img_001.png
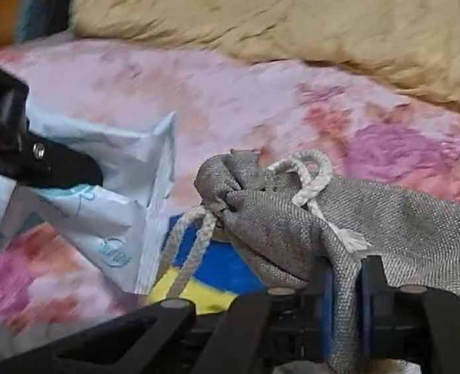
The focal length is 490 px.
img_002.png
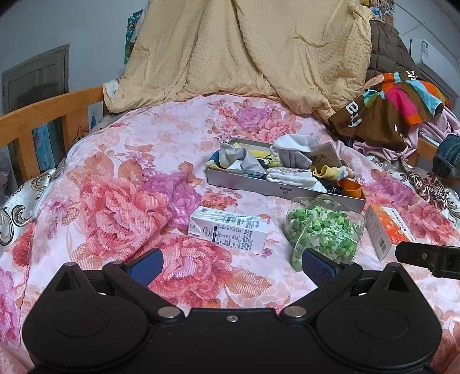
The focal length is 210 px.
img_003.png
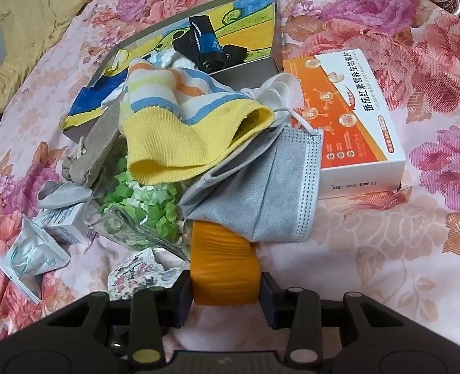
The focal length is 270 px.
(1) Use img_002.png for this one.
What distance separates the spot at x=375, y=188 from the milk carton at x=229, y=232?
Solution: roughly 0.450 metres
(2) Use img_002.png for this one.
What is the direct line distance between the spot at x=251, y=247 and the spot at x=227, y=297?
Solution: roughly 0.096 metres
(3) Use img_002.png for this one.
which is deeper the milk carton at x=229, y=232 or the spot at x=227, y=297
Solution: the milk carton at x=229, y=232
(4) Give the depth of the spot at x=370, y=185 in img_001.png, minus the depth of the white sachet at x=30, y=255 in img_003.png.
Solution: -0.037 metres
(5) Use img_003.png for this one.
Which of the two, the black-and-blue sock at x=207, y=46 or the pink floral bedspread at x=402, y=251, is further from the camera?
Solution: the black-and-blue sock
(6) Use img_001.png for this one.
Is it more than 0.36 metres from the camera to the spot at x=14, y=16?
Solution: yep
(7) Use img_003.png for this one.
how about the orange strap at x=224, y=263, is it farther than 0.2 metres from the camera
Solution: nope
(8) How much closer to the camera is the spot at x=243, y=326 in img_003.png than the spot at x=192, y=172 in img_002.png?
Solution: 0.262 metres
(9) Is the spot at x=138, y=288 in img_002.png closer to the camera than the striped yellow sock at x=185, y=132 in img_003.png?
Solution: yep
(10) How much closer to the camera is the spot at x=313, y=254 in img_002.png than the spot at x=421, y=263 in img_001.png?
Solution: 0.041 metres
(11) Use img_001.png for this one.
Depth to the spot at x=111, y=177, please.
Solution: roughly 0.186 metres
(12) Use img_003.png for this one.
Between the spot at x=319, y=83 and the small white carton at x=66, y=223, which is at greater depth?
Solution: the small white carton at x=66, y=223
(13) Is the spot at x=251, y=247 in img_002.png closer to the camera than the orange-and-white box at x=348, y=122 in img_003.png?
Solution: nope
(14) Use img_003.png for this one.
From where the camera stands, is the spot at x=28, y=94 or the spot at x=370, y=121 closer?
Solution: the spot at x=370, y=121
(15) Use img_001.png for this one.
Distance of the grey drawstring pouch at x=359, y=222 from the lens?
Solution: roughly 0.175 metres
